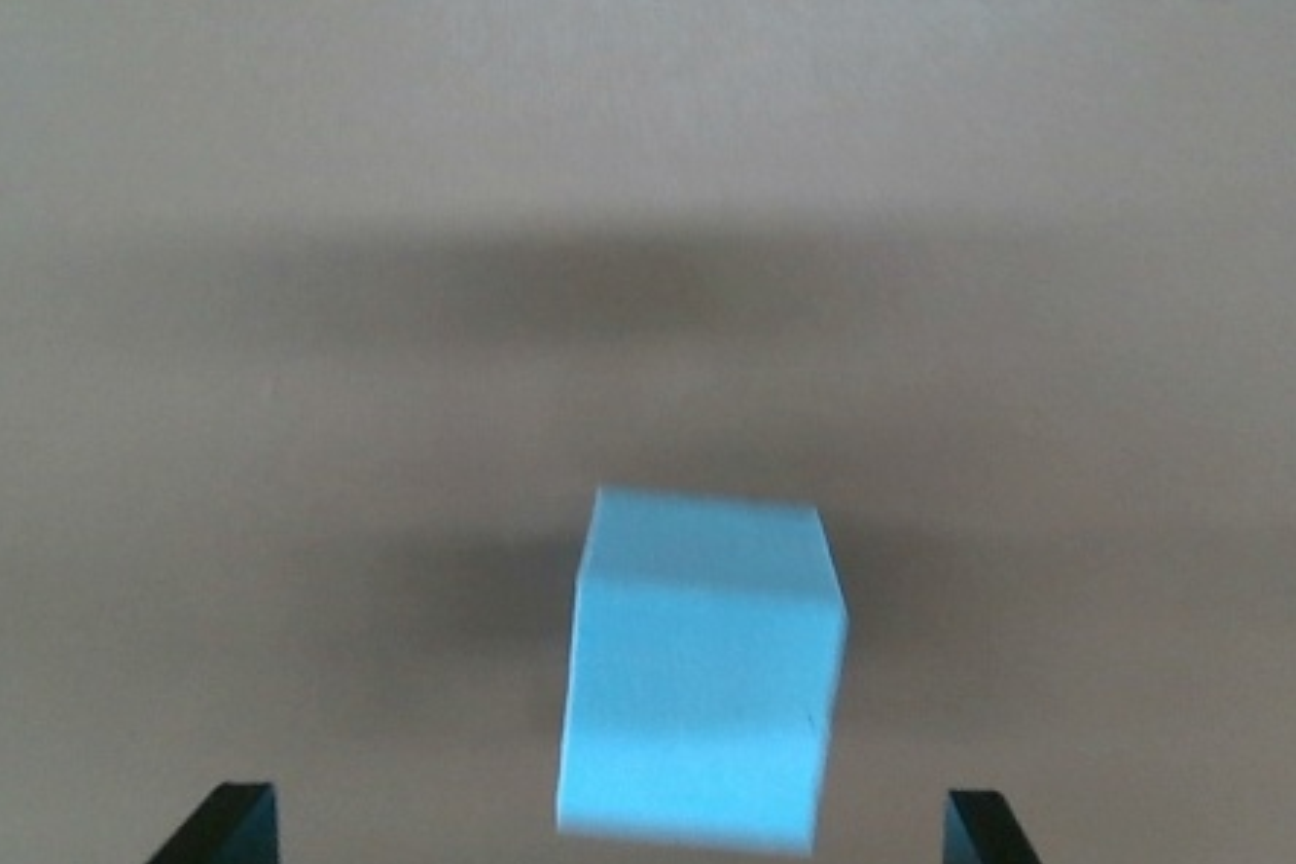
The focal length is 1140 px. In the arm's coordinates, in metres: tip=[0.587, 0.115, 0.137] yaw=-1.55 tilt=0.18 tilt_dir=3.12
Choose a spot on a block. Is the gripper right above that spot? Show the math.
Block: pixel (704, 666)
Where the gripper would land: (639, 584)
Gap right in the picture ≈ 0.014 m
Gap up in the picture ≈ -0.016 m
Picture right, in the arm's axes = (cos(yaw), sin(yaw)) = (cos(-1.55), sin(-1.55)) = (0.021, -1.000)
Picture up, in the arm's axes = (-sin(yaw), cos(yaw)) = (1.000, 0.021)
Move = gap right × picture right + gap up × picture up = 0.014 × (0.021, -1.000) + (-0.016) × (1.000, 0.021) = (-0.016, -0.014) m
Goal = tip + move = (0.587, 0.115) + (-0.016, -0.014) = (0.571, 0.101) m
Length of the move = √((-0.016)² + (-0.014)²) = 0.021 m
Lined up (within 0.02 m)? 0.021 ≥ 0.02, so no
